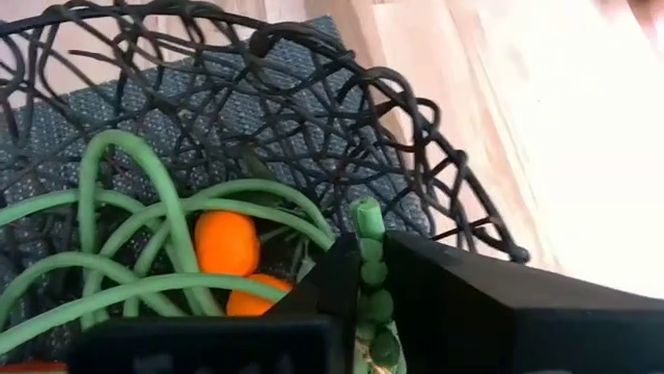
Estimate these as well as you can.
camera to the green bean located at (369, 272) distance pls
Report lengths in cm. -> Around 9.2 cm.
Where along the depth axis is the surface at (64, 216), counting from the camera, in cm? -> Around 21.0 cm.
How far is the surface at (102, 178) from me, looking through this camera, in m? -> Around 0.224 m.
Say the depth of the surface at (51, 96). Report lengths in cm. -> Around 24.7 cm.
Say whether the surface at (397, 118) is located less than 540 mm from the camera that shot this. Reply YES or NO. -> YES.
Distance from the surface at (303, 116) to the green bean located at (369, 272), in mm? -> Around 172 mm.
